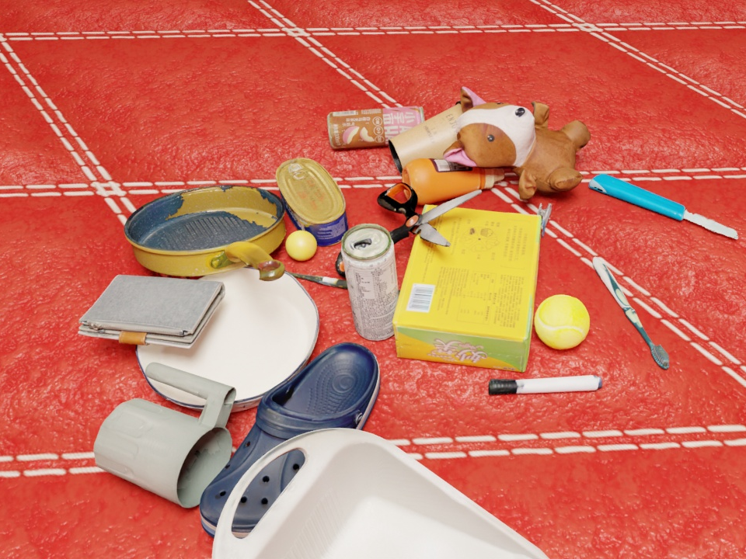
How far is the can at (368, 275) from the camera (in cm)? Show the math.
Edge pixels: (361, 224), (377, 341)
True size ≈ 13.8 cm
Size in pixels = √((377 - 361)² + (341 - 224)²) = 118 px
Focal length ≈ 710 px
Distance from the camera = focal length × true size / size in pixels = 710 × 13.8 / 118 = 83.0 cm
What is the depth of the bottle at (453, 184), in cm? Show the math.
Edge pixels: (401, 180), (502, 180)
True size ≈ 14.5 cm
Size in pixels = 502 - 401 = 101 px
Distance from the camera = focal length × true size / size in pixels = 710 × 14.5 / 101 = 101.9 cm
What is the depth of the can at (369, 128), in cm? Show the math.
Edge pixels: (327, 127), (423, 121)
True size ≈ 14.9 cm
Size in pixels = √((423 - 327)² + (127 - 121)²) = 96 px
Distance from the camera = focal length × true size / size in pixels = 710 × 14.9 / 96 = 110.2 cm
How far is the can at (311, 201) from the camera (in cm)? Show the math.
Edge pixels: (297, 158), (329, 245)
True size ≈ 13.0 cm
Size in pixels = √((329 - 297)² + (245 - 158)²) = 93 px
Distance from the camera = focal length × true size / size in pixels = 710 × 13.0 / 93 = 99.2 cm
